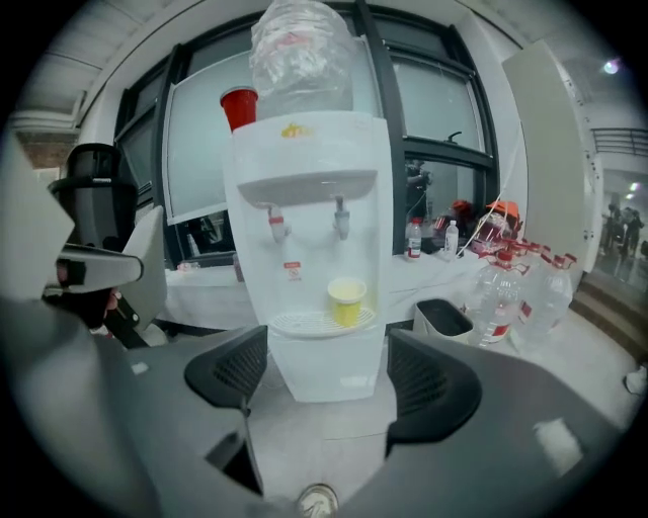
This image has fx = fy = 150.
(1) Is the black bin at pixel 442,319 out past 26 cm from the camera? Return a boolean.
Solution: True
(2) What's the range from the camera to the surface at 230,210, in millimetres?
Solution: 244 mm.
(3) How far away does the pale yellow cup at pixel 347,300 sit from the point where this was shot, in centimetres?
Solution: It's 27.4 cm away.
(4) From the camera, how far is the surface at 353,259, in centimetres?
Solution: It's about 30.7 cm away.
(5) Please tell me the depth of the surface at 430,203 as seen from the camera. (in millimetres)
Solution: Depth: 1231 mm.
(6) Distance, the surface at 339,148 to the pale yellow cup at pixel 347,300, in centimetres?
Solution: roughly 26.5 cm
